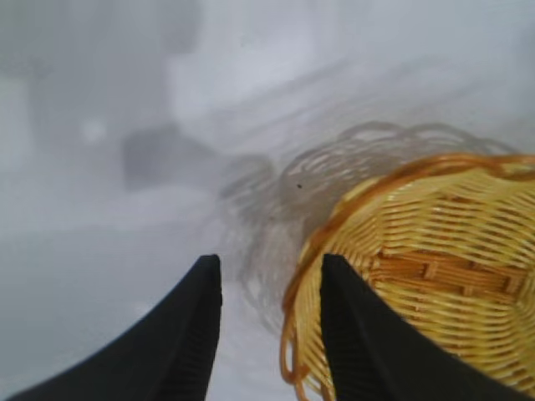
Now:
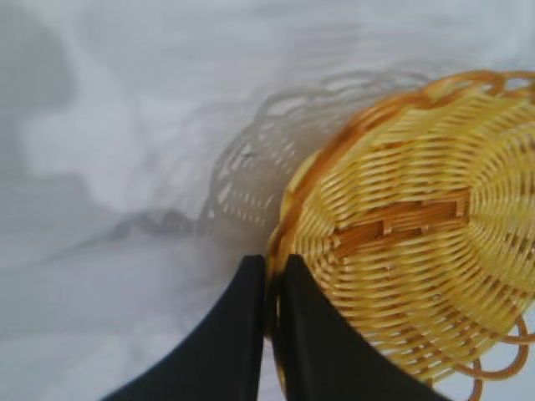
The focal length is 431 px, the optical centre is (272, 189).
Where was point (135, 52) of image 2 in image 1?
out of view
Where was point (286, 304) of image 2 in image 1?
on the gripper
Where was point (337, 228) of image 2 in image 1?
moved
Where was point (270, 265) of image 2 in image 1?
on the gripper
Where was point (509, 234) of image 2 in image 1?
out of view
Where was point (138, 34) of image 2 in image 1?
out of view
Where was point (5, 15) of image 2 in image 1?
out of view
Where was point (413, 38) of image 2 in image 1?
out of view
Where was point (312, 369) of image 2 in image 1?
on the gripper
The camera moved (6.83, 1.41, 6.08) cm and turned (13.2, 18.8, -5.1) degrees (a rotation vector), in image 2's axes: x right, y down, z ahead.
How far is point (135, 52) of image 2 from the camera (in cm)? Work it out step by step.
Same point in image 1: out of view, so can't triangulate
Depth ≈ 14.2 cm
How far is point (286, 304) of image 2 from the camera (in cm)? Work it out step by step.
Same point in image 1: it moves with the camera, so can't triangulate
Depth ≈ 9.5 cm
